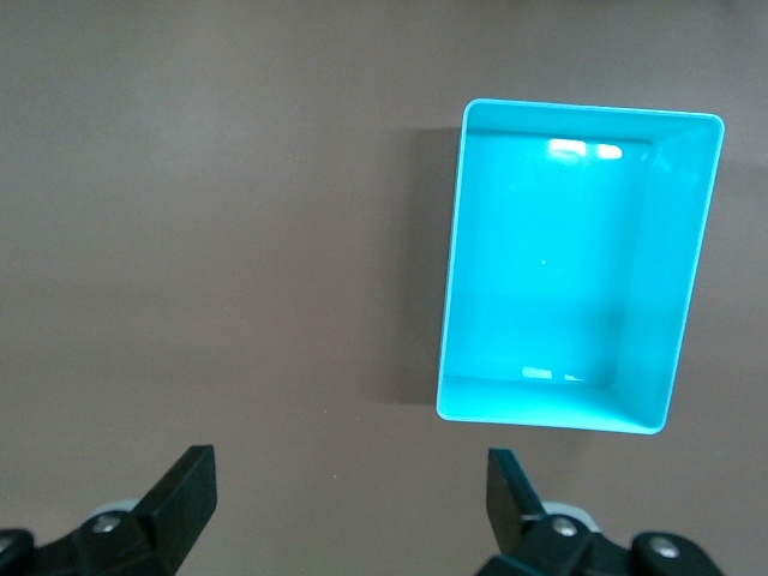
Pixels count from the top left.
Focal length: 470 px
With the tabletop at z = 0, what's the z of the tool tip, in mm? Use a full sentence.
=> To bring its tips level with the tabletop, the hand must descend 406 mm.
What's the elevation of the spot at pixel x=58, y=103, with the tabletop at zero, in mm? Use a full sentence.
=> Measured up from the tabletop, the spot at pixel x=58, y=103 is at 0 mm.
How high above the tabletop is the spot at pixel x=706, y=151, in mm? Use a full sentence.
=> Measured up from the tabletop, the spot at pixel x=706, y=151 is at 88 mm.
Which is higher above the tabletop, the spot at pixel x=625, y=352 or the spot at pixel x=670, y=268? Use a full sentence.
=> Of the spot at pixel x=625, y=352 and the spot at pixel x=670, y=268, the spot at pixel x=670, y=268 is higher.
